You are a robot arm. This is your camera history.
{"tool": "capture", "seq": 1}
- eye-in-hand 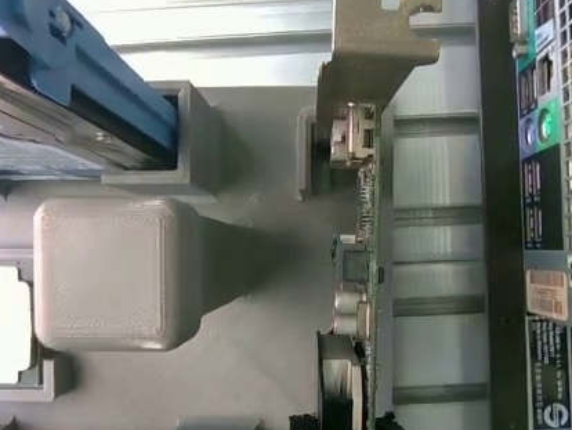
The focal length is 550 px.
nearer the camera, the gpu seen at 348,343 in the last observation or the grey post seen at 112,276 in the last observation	The grey post
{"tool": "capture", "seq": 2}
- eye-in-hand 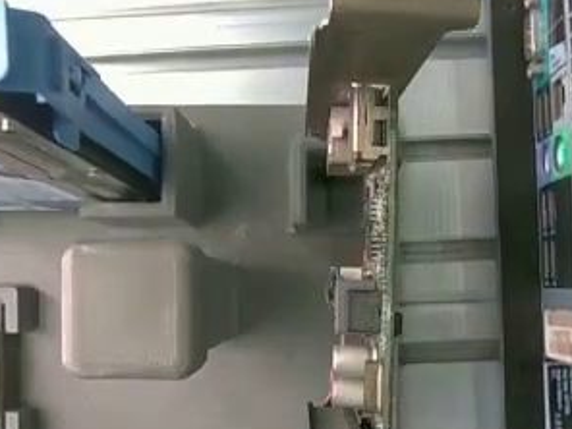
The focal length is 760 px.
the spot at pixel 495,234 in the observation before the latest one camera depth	0.220 m
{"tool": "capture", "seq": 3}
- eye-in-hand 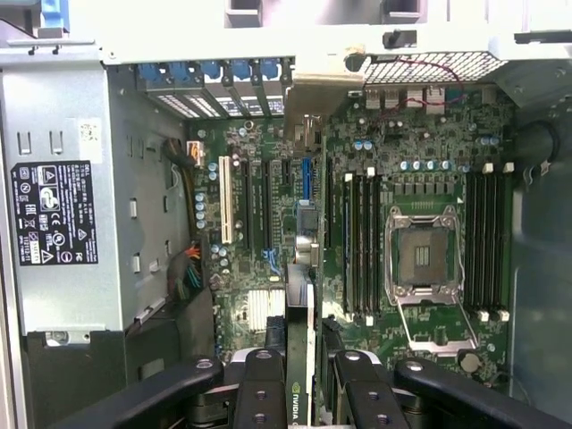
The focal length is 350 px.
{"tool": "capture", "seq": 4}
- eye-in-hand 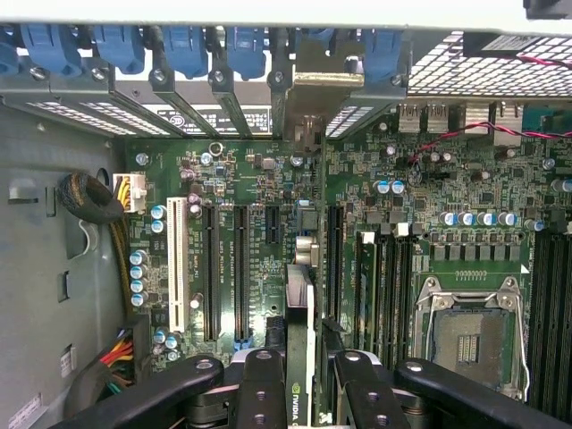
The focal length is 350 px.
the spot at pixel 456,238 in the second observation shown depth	0.300 m
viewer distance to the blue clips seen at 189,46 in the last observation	0.105 m
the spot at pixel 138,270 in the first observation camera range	0.100 m
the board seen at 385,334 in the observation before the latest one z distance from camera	0.366 m
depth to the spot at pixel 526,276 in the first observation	0.213 m
